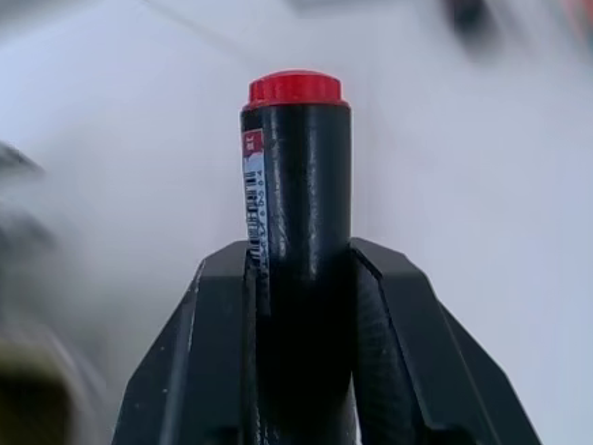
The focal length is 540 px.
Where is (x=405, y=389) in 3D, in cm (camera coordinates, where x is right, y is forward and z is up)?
(1.2, 6.2, -1.9)

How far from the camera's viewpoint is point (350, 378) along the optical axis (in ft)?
0.298

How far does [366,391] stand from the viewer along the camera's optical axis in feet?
0.258

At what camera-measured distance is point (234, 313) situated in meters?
0.069

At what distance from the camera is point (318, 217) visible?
8.6 cm

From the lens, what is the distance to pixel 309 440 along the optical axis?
8.9 centimetres

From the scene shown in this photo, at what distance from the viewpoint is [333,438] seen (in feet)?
0.295

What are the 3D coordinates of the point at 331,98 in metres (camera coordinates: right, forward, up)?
(0.006, 0.087, 0.020)

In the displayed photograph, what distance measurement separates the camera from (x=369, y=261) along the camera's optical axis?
82 mm

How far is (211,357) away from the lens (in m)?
0.063

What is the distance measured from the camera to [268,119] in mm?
85

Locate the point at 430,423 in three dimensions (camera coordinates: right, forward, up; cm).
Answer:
(1.5, 5.9, -2.2)

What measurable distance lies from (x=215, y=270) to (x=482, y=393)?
0.040 meters

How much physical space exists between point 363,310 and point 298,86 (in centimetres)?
3.6
